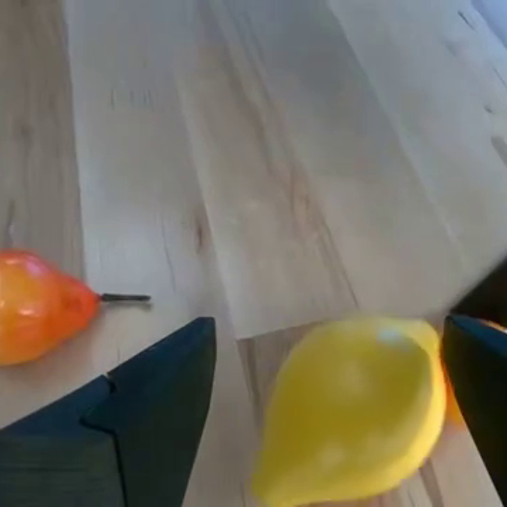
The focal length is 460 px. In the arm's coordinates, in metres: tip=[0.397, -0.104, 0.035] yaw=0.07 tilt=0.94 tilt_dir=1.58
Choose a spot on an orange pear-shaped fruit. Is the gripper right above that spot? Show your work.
Orange pear-shaped fruit: at (11, 306)
Where the gripper would land: (332, 349)
Error right in the image ≈ -0.085 m
Error up in the image ≈ 0.010 m
Image right, in the arm's axes = (cos(yaw), sin(yaw)) = (cos(0.07), sin(0.07)) = (0.998, 0.070)
Image up, in the arm's axes = (-sin(yaw), cos(yaw)) = (-0.070, 0.998)
Move = error right × image right + error up × image up = -0.085 × (0.998, 0.070) + 0.010 × (-0.070, 0.998) = (-0.086, 0.004) m
Goal = tip + move = (0.397, -0.104) + (-0.086, 0.004) = (0.311, -0.100) m
Distance to move = √((-0.086)² + 0.004²) = 0.086 m
Lined up (within 0.02 m)? 0.086 ≥ 0.02, so no
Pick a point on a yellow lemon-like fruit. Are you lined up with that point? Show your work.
Yellow lemon-like fruit: at (349, 402)
Where the gripper would land: (332, 349)
Error right in the image ≈ 0.004 m
Error up in the image ≈ -0.013 m
Image right, in the arm's axes = (cos(yaw), sin(yaw)) = (cos(0.07), sin(0.07)) = (0.998, 0.070)
Image up, in the arm's axes = (-sin(yaw), cos(yaw)) = (-0.070, 0.998)
Move = error right × image right + error up × image up = 0.004 × (0.998, 0.070) + (-0.013) × (-0.070, 0.998) = (0.005, -0.013) m
Goal = tip + move = (0.397, -0.104) + (0.005, -0.013) = (0.402, -0.117) m
Distance to move = √(0.005² + (-0.013)²) = 0.014 m
Lined up (within 0.02 m)? 0.014 < 0.02, so yes
